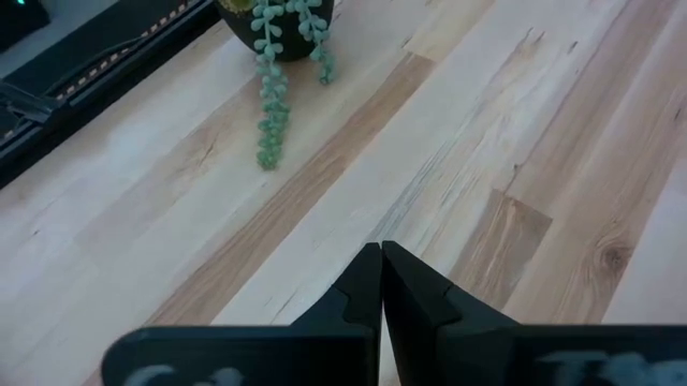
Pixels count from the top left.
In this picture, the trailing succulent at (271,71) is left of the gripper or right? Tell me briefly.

Looks like left.

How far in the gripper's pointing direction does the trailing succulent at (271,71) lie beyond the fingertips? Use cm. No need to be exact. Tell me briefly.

Roughly 20 cm.

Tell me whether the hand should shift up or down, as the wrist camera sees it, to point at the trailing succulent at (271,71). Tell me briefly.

The answer is up.

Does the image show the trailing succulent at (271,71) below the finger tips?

No.

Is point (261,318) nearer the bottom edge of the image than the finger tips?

Yes.

